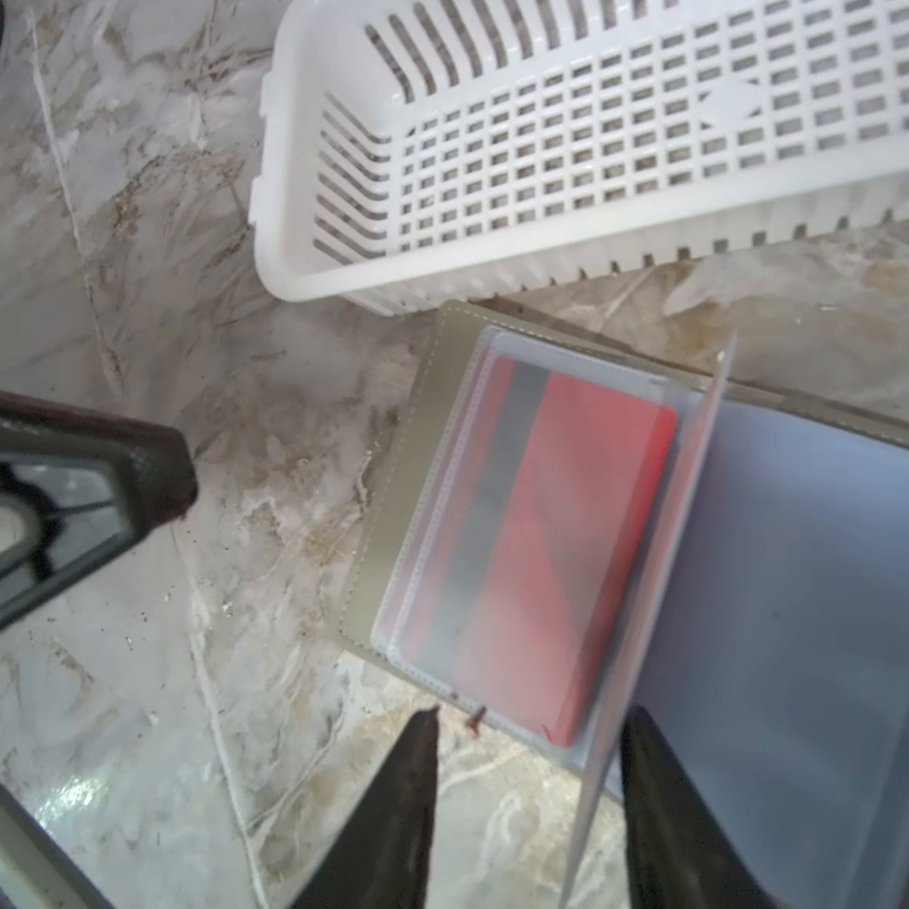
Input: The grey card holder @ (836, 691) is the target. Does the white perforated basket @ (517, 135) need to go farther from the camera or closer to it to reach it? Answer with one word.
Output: closer
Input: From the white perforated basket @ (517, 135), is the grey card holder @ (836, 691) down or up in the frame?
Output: down
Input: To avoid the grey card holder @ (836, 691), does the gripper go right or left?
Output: left
